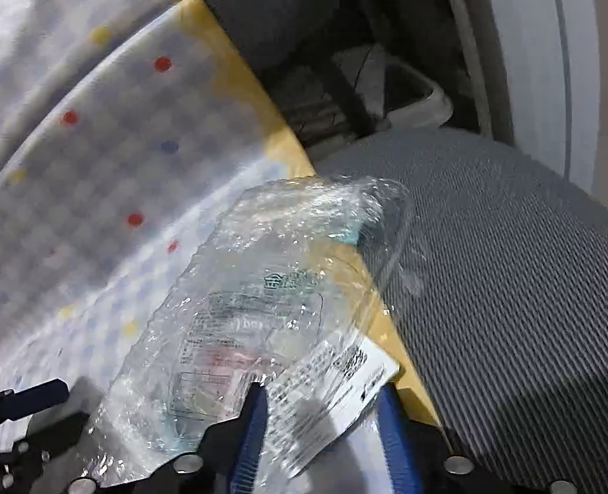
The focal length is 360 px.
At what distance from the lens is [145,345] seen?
207mm

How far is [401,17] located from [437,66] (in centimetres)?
13.5

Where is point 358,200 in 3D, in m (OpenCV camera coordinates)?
(0.029, -0.026, 0.195)

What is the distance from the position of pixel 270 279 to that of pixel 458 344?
105 millimetres

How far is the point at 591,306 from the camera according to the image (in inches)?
3.94

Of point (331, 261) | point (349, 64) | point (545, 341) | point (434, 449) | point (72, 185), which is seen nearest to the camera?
point (434, 449)

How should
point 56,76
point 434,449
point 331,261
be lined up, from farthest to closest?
point 56,76, point 331,261, point 434,449

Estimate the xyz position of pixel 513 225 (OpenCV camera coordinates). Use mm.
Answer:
(91, -13, 140)

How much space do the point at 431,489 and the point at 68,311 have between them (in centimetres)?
40.5

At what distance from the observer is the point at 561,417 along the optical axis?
8.3 cm

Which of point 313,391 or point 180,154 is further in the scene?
point 180,154

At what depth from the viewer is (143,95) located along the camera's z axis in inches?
9.53

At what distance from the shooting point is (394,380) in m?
0.123

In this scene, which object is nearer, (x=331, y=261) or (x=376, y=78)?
(x=331, y=261)

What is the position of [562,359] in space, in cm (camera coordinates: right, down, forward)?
(8.7, 3.4, 9.5)

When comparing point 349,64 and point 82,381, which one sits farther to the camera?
point 349,64

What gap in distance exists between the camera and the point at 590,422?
3.02 inches

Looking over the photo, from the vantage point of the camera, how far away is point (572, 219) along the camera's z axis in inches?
4.96

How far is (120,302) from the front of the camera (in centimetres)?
26.9

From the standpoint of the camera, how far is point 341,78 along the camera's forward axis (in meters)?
0.273

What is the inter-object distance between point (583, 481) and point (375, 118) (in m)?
0.446

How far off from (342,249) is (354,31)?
685 mm

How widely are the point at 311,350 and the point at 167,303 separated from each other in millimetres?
122
